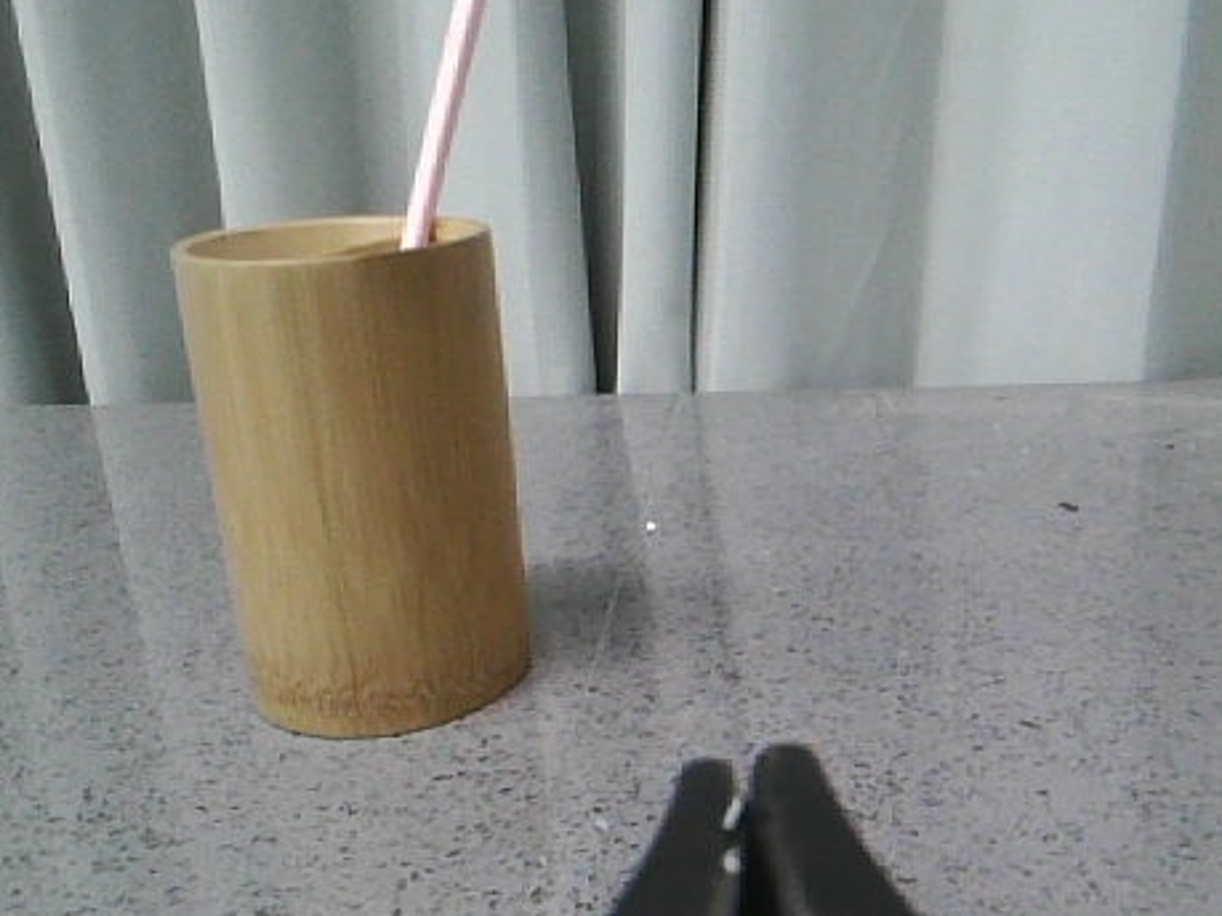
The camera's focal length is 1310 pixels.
For the yellow-brown bamboo cylinder, the width is 8 cm.
The estimated length of the yellow-brown bamboo cylinder is 15 cm.
Measured from the camera, the farther of the pale pink chopstick and the yellow-brown bamboo cylinder is the pale pink chopstick.
